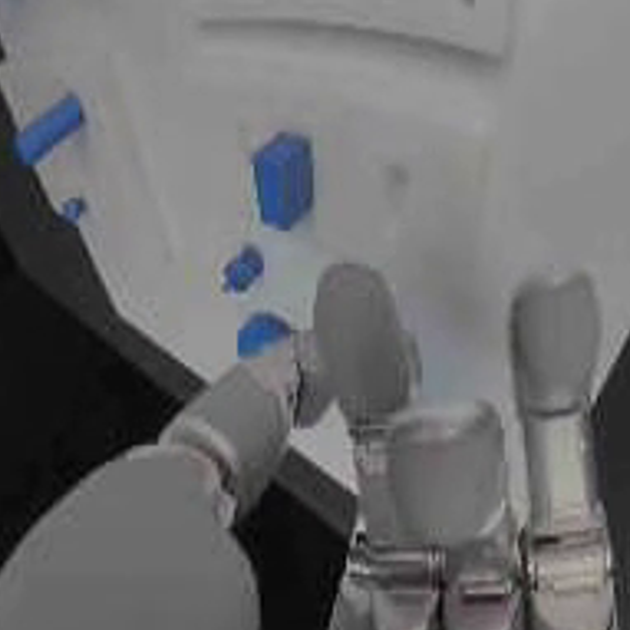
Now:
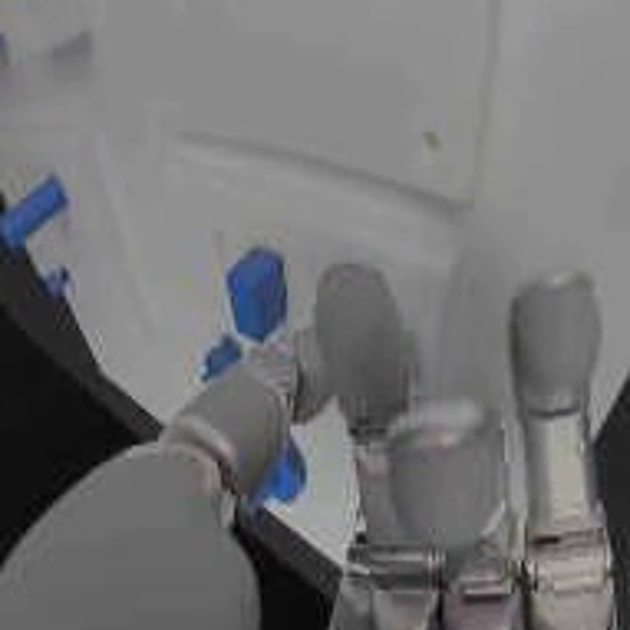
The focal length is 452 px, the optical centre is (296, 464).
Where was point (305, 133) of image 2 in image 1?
[335, 3]
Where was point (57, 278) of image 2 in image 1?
[72, 211]
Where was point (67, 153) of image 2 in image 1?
[85, 69]
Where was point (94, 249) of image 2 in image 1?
[112, 167]
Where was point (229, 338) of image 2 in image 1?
[250, 245]
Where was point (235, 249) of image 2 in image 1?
[261, 136]
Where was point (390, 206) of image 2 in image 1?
[423, 78]
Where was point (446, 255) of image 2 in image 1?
[482, 124]
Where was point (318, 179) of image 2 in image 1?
[347, 58]
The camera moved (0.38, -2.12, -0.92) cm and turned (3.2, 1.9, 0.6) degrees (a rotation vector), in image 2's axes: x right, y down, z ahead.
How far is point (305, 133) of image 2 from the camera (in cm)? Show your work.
In image 1: (335, 3)
Lens distortion: too large to triangulate
Depth by eye ≈ 11.3 cm
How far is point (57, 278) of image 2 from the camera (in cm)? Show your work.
In image 1: (72, 211)
Lens distortion: too large to triangulate
Depth by eye ≈ 27.1 cm
